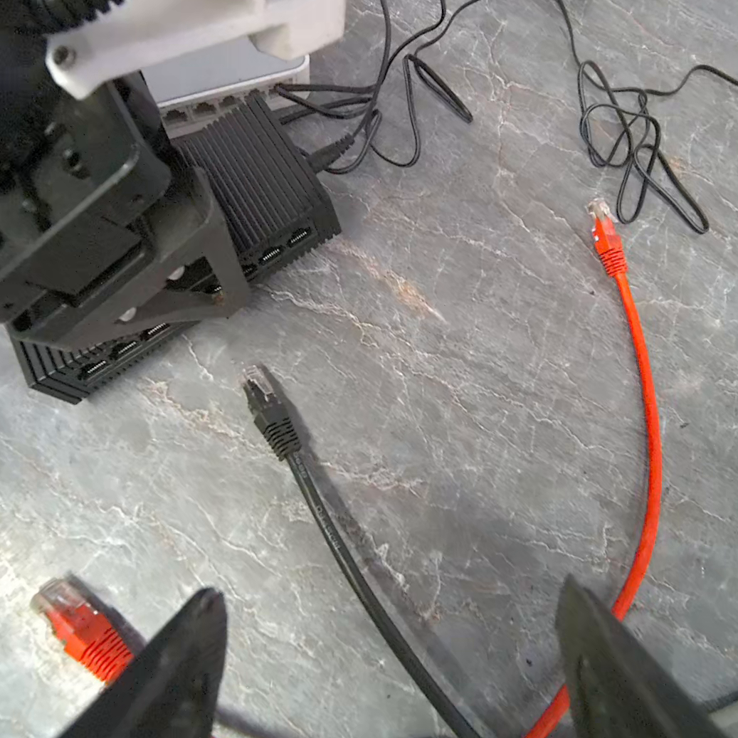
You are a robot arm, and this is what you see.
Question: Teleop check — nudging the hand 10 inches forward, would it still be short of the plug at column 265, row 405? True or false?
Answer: False

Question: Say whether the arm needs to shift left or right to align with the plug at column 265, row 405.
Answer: Left

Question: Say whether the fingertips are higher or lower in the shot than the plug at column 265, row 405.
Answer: Lower

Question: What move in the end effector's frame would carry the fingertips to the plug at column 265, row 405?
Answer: Left 2.2 inches; down 1.4 inches; forward 4.9 inches

